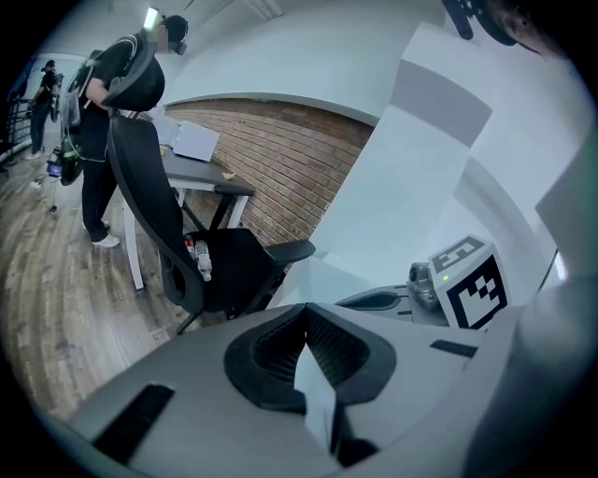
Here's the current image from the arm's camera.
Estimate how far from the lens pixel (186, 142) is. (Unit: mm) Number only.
745
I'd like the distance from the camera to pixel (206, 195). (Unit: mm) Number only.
1298
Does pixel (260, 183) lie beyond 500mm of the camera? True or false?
true
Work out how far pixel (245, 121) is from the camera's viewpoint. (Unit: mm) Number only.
994
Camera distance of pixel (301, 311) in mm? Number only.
96
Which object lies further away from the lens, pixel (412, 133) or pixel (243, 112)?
pixel (243, 112)
